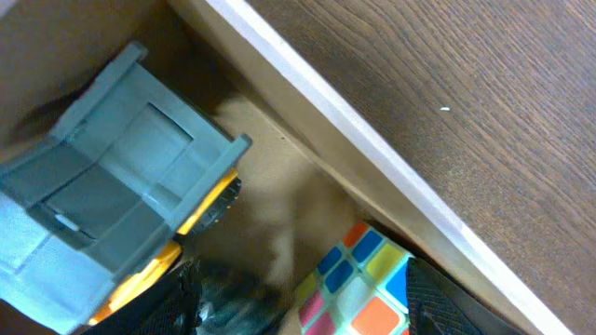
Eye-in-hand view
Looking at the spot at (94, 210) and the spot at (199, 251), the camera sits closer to the spot at (94, 210).
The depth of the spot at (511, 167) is 18 centimetres.
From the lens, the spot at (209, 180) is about 9 centimetres away.
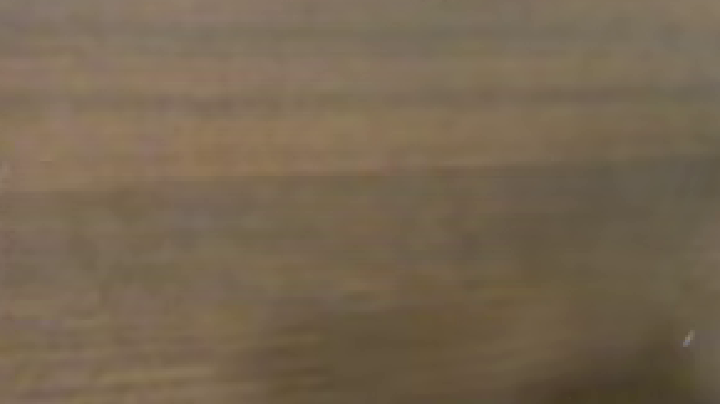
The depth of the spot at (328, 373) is 34 centimetres.
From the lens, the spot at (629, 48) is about 43 centimetres away.
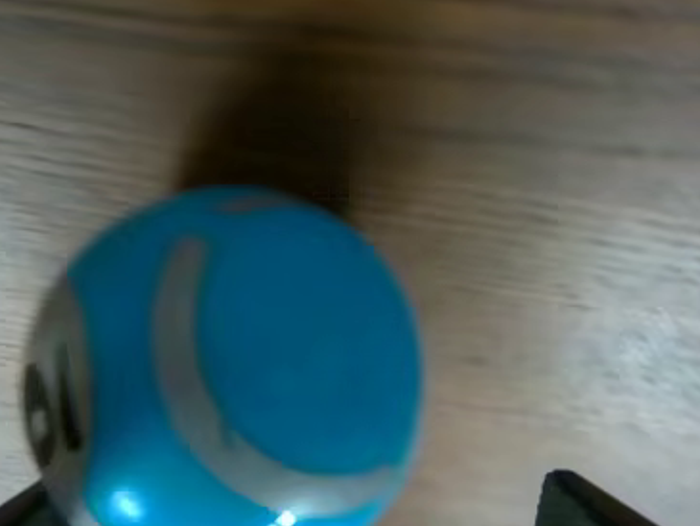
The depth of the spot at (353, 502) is 8 centimetres.
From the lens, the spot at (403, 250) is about 12 centimetres away.
